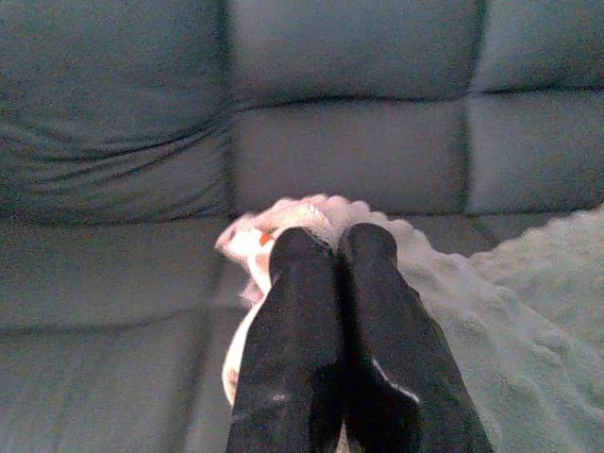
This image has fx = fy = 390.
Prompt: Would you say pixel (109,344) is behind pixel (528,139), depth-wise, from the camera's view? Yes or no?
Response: No.

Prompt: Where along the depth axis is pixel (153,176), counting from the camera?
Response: I'd say 0.832m.

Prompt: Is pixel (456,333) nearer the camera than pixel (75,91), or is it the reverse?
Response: Pixel (456,333) is nearer.

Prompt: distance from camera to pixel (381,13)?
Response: About 0.771m from the camera.

